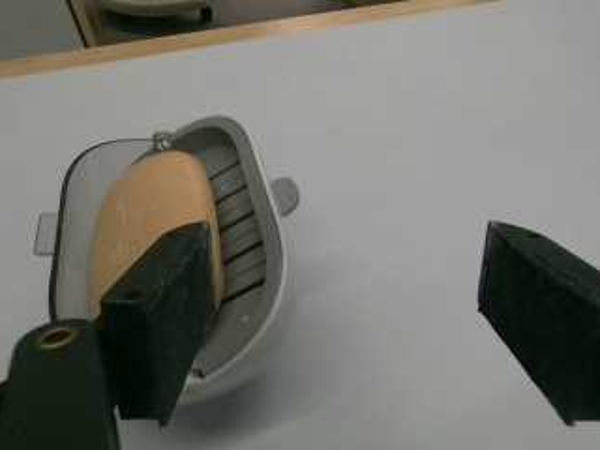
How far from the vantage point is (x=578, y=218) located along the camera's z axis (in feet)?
0.777

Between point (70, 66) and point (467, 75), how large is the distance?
350 mm

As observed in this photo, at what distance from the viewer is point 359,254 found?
0.218 metres

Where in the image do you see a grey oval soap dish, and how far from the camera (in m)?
(254, 282), 0.159 m

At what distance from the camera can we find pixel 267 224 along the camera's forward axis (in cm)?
16.5

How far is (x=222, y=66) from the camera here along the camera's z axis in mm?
340

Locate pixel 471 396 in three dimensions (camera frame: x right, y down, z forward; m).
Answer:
(0.073, 0.073, 0.171)

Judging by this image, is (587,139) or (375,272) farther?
(587,139)

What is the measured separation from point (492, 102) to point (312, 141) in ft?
0.495

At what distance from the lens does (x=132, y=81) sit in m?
0.323

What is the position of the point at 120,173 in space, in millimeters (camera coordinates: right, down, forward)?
(-80, -23, 183)

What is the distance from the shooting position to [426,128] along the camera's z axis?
0.956 ft

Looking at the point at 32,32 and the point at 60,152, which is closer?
the point at 60,152

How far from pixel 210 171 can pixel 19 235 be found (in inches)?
4.59

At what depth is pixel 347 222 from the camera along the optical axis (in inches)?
9.17

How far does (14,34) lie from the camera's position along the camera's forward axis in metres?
1.103

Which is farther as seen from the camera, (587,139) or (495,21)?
(495,21)

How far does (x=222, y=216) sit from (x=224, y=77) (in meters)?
0.186
